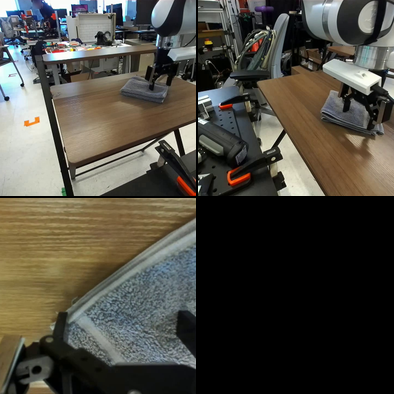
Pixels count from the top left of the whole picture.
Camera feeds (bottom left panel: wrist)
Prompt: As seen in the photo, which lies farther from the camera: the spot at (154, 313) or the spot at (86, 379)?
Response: spot at (154, 313)

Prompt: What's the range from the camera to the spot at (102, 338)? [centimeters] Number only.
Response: 17.2

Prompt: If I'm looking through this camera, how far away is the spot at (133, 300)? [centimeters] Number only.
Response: 16.2

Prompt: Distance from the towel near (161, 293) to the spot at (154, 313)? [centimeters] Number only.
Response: 1.8

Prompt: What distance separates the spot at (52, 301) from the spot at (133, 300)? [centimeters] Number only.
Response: 6.8

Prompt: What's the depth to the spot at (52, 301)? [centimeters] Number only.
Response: 17.2

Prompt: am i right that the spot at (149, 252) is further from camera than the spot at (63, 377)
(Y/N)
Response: Y

